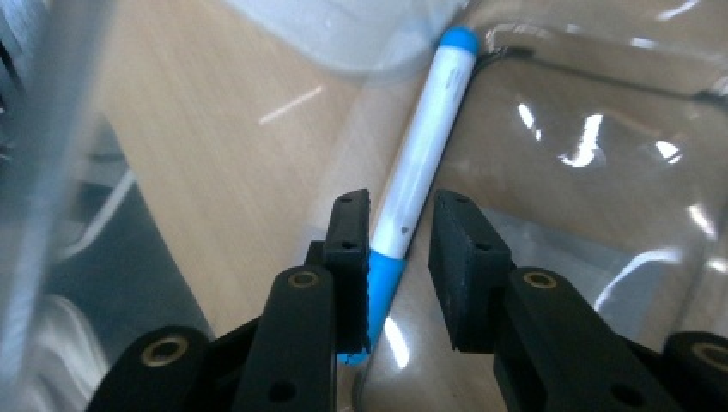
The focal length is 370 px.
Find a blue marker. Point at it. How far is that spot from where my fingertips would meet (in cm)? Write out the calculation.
Where the fingertips would meet: pixel (392, 227), depth ≈ 11.2 cm
Blue marker: pixel (454, 62), depth ≈ 14.1 cm
Forward = object depth − fingertip depth = 14.1 − 11.2 = 2.9 cm
Right of the fingertips ≈ 2.6 cm
Down from the fingertips ≈ -6.1 cm
Total distance = √(forward² + right² + down²) = √(2.9² + 2.6² + (-6.1)²) = 7.2 cm
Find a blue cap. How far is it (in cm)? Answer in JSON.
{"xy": [459, 38], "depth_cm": 14.2}
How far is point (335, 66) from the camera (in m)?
0.162
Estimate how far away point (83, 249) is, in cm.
20.7
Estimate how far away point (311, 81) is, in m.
0.170
